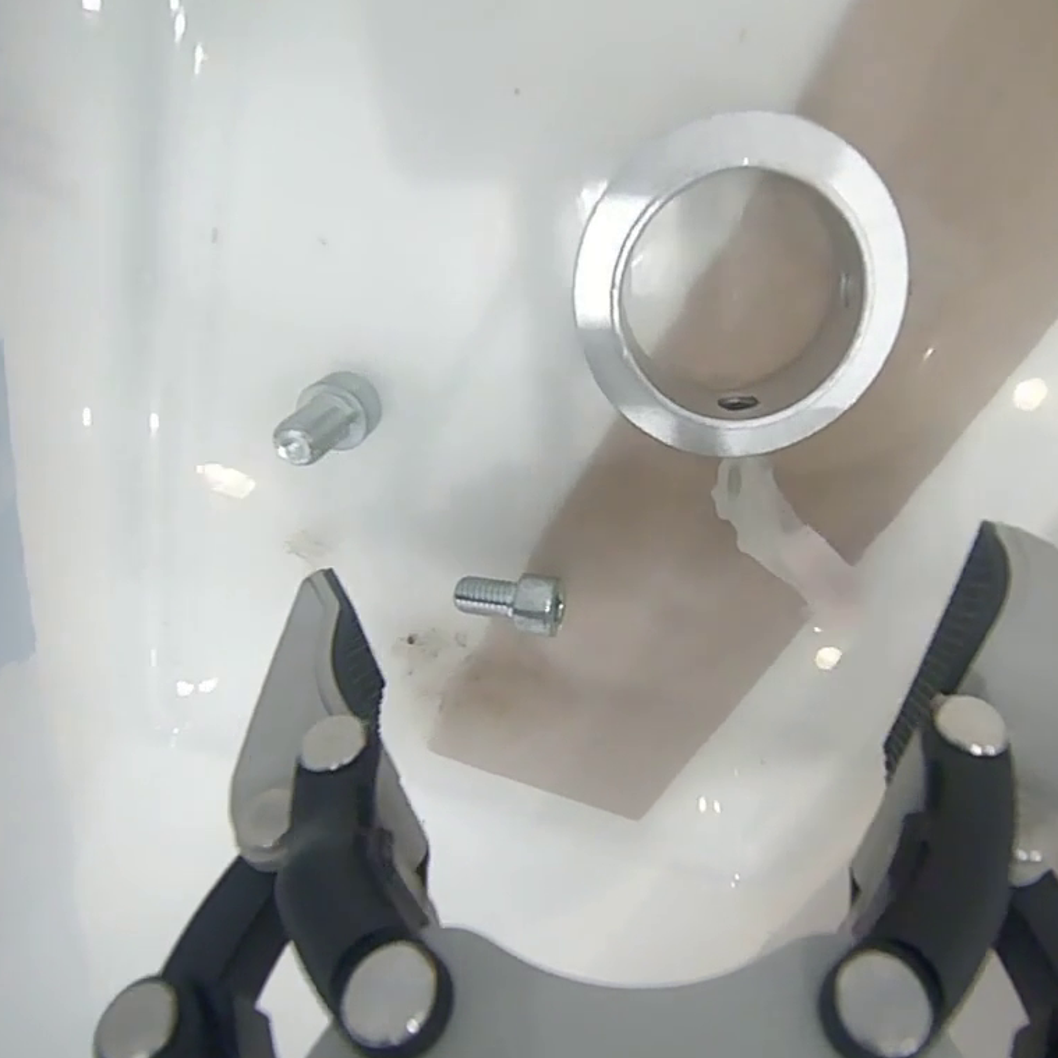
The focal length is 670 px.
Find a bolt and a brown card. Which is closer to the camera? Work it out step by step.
Bolt: pixel (534, 600), depth ≈ 13.6 cm
Brown card: pixel (1043, 38), depth ≈ 9.4 cm
Depths: 9.4 < 13.6
Closer to the camera: brown card
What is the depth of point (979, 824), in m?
0.072
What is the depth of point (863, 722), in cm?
17.2
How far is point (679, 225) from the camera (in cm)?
10.6
